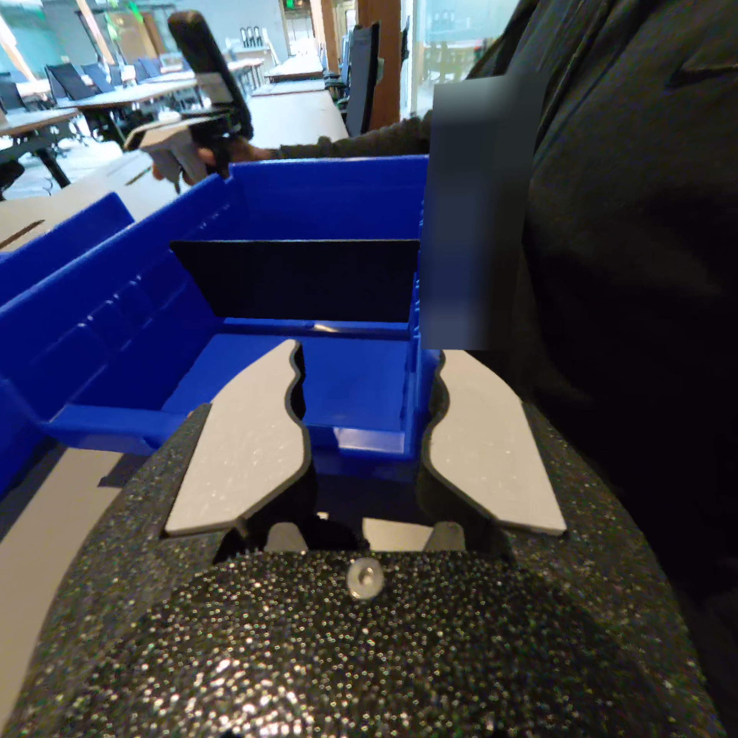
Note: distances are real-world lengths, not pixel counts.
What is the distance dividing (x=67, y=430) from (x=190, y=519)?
6.49 inches

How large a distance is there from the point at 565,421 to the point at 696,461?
0.059 meters

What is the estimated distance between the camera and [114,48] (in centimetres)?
472.8

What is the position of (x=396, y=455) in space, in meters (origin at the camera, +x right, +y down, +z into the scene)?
(0.013, 0.039, 0.141)

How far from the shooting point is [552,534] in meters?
0.061

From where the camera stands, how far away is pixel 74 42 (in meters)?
4.595

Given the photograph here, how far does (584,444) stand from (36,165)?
21.028 ft

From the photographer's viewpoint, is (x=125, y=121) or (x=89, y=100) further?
(x=125, y=121)

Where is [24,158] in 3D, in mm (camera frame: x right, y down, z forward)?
(-4440, -2710, 3994)

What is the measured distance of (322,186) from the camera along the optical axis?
32.0 centimetres

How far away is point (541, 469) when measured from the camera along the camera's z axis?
7.3 centimetres

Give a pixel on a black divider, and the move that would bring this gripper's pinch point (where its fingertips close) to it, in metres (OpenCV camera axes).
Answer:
[295, 279], offset (-0.059, -0.063, 0.107)

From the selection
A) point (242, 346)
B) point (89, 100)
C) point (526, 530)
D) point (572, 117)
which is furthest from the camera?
point (89, 100)

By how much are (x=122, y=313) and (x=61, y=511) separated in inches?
4.99

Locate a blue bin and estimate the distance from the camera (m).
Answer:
(120,339), 0.207 m

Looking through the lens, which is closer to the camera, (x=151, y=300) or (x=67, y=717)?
(x=67, y=717)

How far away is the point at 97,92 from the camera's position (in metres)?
3.688

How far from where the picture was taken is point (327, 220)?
342 millimetres

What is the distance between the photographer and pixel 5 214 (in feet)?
1.923
